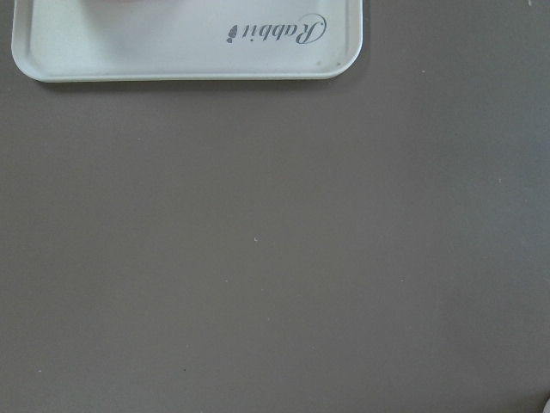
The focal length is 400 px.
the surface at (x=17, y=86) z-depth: 14 inches
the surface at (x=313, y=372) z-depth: 13 inches
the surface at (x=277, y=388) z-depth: 13 inches
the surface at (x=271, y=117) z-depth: 14 inches
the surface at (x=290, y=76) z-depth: 13 inches
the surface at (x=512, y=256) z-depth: 13 inches
